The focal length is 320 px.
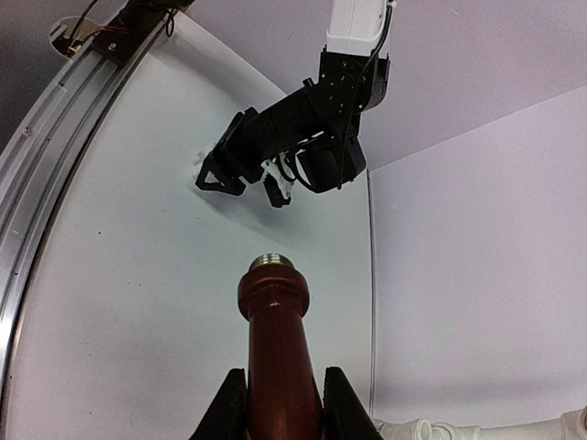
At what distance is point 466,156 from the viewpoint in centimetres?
79.9

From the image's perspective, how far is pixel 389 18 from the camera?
26.6cm

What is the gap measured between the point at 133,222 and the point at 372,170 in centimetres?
83.4

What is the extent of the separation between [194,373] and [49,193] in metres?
0.294

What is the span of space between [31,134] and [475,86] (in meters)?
0.939

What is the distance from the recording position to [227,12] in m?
0.580

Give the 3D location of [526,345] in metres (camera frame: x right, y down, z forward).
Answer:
(0.510, 0.263, 0.501)

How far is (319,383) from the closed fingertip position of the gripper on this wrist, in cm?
52.4

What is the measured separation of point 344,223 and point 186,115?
0.453 m

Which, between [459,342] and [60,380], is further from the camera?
[459,342]

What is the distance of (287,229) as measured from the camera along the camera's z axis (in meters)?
0.605

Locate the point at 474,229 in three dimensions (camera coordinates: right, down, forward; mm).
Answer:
(474, 22, 703)

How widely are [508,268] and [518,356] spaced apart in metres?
0.205

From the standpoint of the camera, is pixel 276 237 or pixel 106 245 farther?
pixel 276 237

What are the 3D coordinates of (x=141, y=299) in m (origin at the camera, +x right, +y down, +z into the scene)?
(-0.181, 0.098, 0.360)

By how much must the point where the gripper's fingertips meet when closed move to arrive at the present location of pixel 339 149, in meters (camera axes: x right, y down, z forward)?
(0.056, -0.129, 0.242)

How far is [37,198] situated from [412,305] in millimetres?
791

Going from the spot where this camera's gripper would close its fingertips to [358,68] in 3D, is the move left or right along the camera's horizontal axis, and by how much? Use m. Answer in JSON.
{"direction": "right", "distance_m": 0.067}

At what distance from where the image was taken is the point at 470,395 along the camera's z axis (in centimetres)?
53.6

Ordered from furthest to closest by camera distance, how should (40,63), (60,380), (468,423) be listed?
(468,423) → (40,63) → (60,380)

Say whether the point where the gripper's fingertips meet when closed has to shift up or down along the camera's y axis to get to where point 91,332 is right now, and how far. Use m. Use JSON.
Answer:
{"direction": "down", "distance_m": 0.076}

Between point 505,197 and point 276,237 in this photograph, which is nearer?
point 276,237

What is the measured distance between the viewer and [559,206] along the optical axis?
1.821 feet

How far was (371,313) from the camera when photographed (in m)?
0.750

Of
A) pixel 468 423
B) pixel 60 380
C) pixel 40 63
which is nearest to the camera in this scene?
pixel 60 380

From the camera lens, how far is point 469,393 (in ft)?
1.774

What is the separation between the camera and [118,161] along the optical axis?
1.264ft
